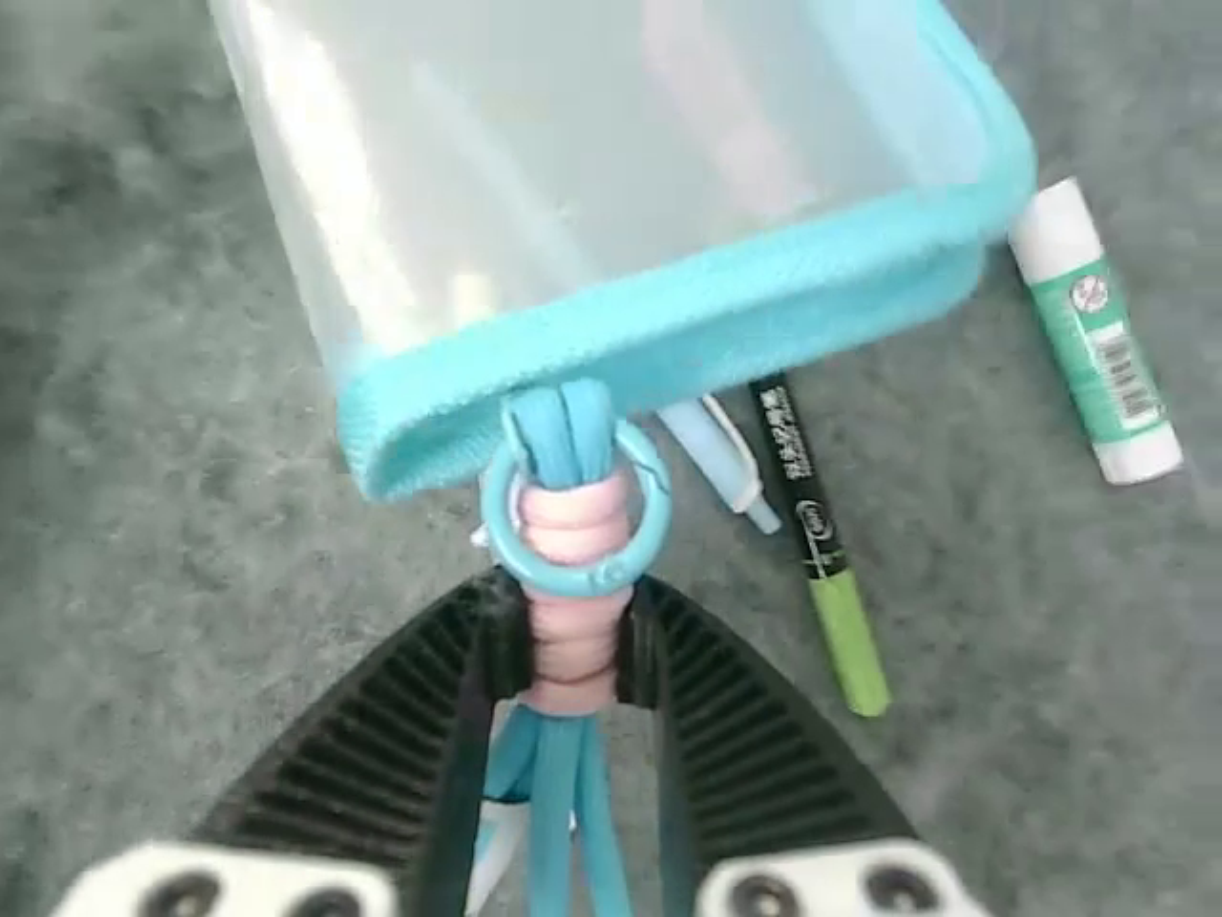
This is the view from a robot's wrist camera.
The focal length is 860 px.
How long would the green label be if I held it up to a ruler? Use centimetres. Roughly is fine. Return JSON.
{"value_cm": 5}
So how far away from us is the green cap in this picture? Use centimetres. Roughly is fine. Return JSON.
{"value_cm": 23}
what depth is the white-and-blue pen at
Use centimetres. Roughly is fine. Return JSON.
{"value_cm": 22}
